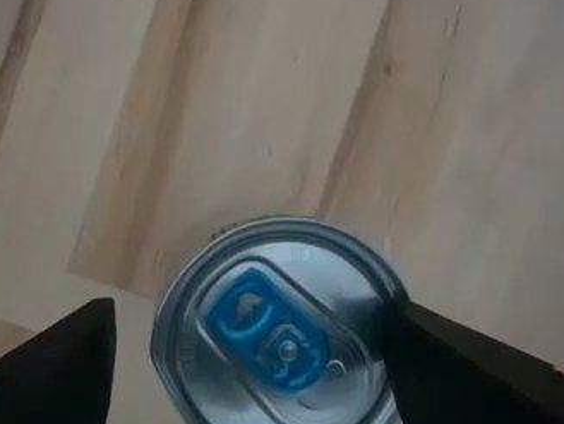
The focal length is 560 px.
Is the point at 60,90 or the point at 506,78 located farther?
the point at 506,78

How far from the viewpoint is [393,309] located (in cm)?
11.1

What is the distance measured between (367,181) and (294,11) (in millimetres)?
78

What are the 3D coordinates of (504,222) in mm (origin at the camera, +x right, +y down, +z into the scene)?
(96, 5, 257)

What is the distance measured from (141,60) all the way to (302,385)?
16.4cm

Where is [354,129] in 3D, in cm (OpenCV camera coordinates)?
(3.0, -3.5, 24.4)

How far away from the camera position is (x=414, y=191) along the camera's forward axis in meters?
0.249

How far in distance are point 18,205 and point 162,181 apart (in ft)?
0.202

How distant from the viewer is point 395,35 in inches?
9.66

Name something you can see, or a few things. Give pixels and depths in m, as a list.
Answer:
- slim blue-and-silver can (280,347): 0.113 m

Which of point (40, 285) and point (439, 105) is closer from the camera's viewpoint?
point (40, 285)

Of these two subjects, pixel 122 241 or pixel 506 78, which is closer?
pixel 122 241

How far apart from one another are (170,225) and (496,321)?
5.92 inches

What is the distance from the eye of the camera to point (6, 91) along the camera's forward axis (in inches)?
8.64

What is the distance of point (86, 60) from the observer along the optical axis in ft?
0.737

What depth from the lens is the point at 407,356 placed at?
0.324 feet

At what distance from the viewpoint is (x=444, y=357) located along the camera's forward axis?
88 millimetres

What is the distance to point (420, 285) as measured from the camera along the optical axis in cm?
25.2
